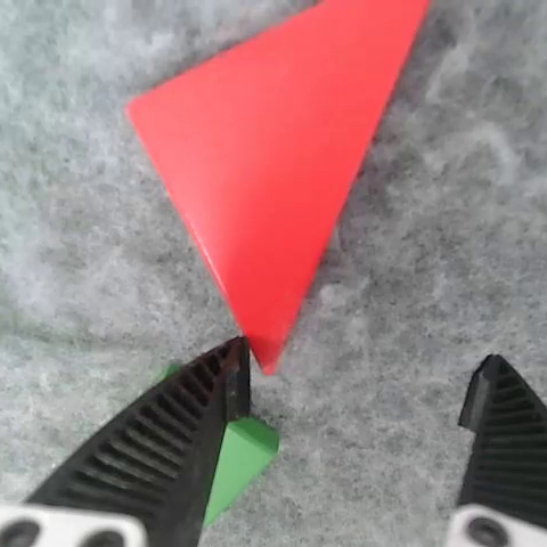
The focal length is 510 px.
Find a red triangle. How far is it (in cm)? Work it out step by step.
Location: (258, 136)
Edges: (137, 98), (349, 187)
Size in pixels = sqrt((349 - 137)^2 + (187 - 98)^2) = 230 px
Real size ≈ 4.7 cm
Depth = focal length * real size / size in pixels = 510 * 4.7 / 230 = 10.4 cm
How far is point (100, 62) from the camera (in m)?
0.111
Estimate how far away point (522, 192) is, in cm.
11.9
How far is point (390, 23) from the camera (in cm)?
9.9
